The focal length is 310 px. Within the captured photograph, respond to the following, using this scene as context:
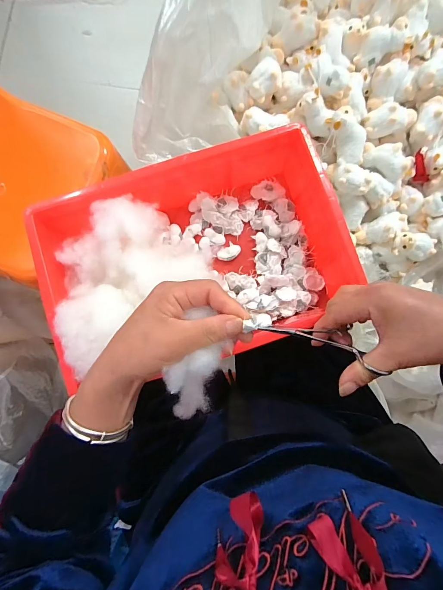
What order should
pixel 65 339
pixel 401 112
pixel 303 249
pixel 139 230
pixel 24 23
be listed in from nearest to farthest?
pixel 65 339
pixel 139 230
pixel 303 249
pixel 401 112
pixel 24 23

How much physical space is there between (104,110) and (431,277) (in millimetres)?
1206

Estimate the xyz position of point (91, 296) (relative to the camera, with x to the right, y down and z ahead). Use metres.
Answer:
(-0.152, 0.001, 0.361)

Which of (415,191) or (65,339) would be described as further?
(415,191)

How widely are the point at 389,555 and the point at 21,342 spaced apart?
0.65m

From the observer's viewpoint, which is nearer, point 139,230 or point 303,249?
point 139,230

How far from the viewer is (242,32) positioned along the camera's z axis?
0.59 m

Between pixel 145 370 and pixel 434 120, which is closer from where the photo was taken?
pixel 145 370

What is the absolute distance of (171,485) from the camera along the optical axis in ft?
1.22

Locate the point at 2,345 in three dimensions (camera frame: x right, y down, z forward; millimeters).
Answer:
(-412, 95, 581)

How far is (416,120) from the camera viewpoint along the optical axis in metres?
0.76

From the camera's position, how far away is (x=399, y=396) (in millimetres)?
787

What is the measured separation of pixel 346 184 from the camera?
73.7 cm

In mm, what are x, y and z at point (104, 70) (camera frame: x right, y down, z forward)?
(-400, -766, 1050)

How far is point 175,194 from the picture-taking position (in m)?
0.45

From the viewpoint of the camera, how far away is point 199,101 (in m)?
0.64

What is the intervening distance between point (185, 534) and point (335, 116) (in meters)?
0.80

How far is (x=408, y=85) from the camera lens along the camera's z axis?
761mm

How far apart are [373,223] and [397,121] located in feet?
0.77

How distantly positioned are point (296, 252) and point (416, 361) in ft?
0.74

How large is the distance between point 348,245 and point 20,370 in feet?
2.00

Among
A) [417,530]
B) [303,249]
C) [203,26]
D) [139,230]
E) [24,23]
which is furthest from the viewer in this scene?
[24,23]

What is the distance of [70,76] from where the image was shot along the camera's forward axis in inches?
40.15
